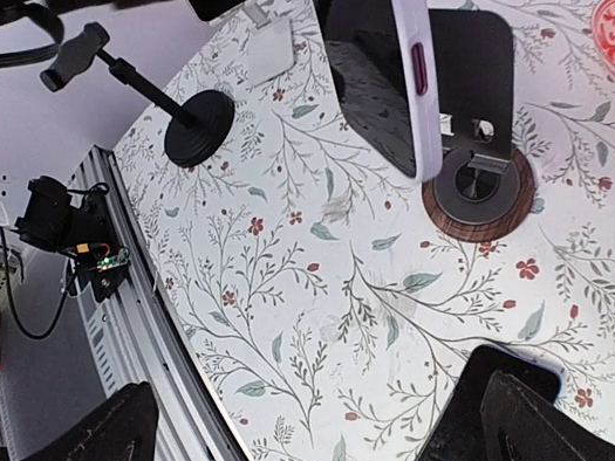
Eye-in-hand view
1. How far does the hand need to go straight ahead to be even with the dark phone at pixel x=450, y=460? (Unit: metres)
approximately 0.067 metres
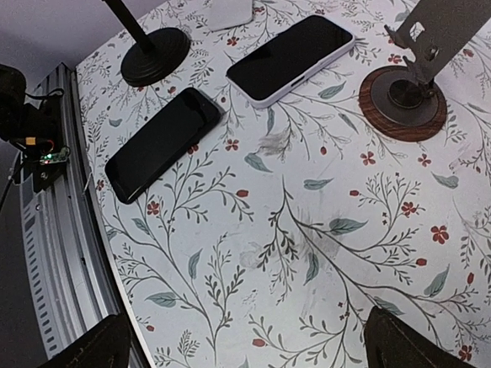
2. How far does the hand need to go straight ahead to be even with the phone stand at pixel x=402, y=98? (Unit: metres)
approximately 0.186 metres
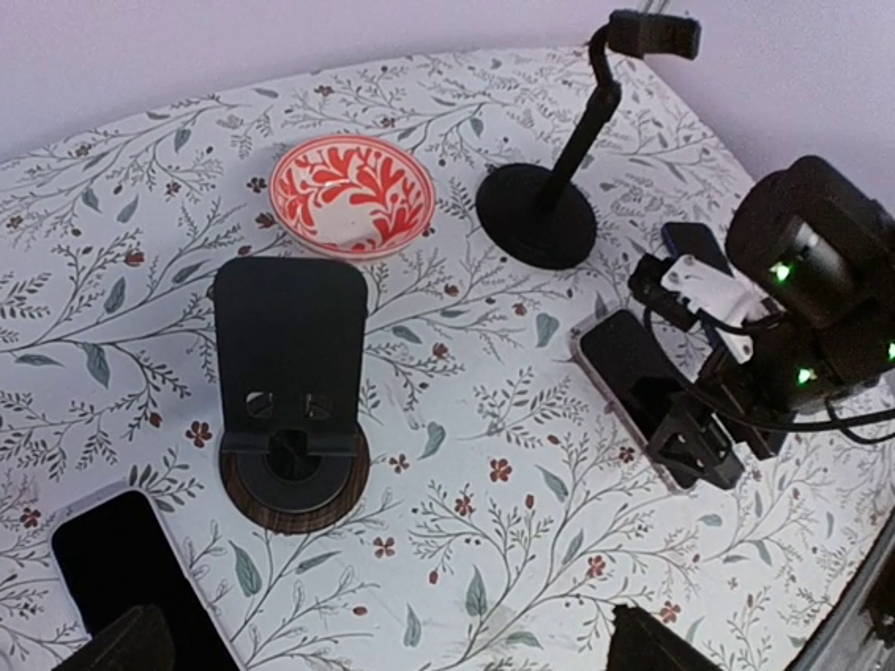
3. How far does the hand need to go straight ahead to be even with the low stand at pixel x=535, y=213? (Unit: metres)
approximately 0.388 metres
